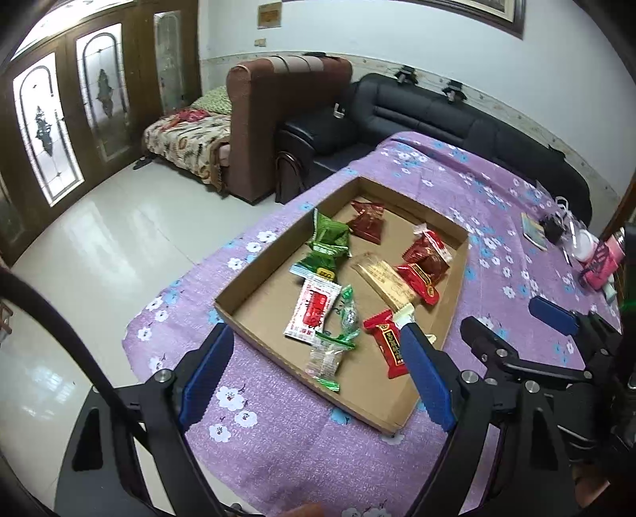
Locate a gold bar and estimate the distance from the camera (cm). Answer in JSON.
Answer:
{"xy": [388, 282], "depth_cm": 27.6}

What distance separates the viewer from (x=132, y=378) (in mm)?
789

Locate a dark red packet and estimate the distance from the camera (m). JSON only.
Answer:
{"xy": [368, 219], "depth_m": 0.318}

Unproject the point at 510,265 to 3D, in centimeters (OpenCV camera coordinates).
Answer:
(34.5, 0.5, 33.3)

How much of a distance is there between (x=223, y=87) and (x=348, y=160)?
173.7cm

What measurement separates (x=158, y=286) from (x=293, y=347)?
47.67 inches

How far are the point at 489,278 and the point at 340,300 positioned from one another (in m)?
0.253

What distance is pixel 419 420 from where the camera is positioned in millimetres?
188

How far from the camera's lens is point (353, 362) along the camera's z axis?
22.5cm

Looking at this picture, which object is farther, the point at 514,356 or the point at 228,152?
the point at 228,152

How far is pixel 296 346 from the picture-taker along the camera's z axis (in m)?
0.231

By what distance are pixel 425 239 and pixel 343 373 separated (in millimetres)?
202

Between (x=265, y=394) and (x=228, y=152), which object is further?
(x=228, y=152)

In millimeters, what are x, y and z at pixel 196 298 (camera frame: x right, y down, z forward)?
(-133, 41, 249)

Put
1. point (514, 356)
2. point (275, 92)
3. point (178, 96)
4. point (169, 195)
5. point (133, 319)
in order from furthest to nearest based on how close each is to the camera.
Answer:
point (178, 96) > point (169, 195) > point (275, 92) > point (133, 319) > point (514, 356)

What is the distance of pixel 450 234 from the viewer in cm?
33.8

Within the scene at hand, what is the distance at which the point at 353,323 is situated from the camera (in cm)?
23.1

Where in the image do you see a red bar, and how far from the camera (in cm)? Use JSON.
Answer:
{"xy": [388, 342], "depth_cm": 22.3}

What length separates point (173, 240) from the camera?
1.340 metres

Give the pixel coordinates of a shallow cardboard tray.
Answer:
[254,330]

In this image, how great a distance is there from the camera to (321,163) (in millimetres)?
1203
